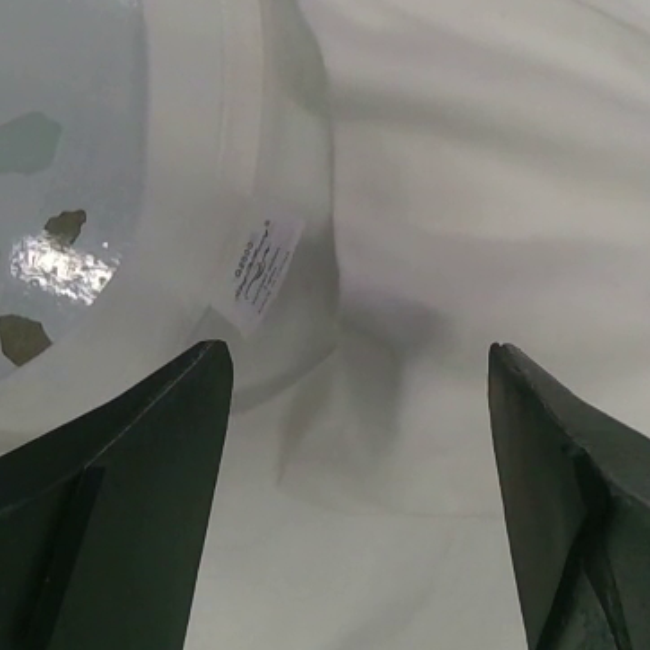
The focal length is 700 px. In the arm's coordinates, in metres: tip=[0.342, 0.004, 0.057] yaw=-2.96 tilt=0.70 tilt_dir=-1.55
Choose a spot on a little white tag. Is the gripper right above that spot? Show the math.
Little white tag: at (259, 272)
Going straight down, the gripper lands at: (340, 305)
Gap right in the image ≈ -0.022 m
Gap up in the image ≈ 0.010 m
Image right, in the arm's axes = (cos(yaw), sin(yaw)) = (cos(-2.96), sin(-2.96)) = (-0.984, -0.181)
Image up, in the arm's axes = (-sin(yaw), cos(yaw)) = (0.181, -0.984)
Move = gap right × image right + gap up × image up = -0.022 × (-0.984, -0.181) + 0.010 × (0.181, -0.984) = (0.023, -0.006) m
New position = tip + move = (0.342, 0.004) + (0.023, -0.006) = (0.365, -0.002) m
Distance to move = √(0.023² + (-0.006)²) = 0.024 m
Lined up (within 0.02 m)? 0.024 ≥ 0.02, so no
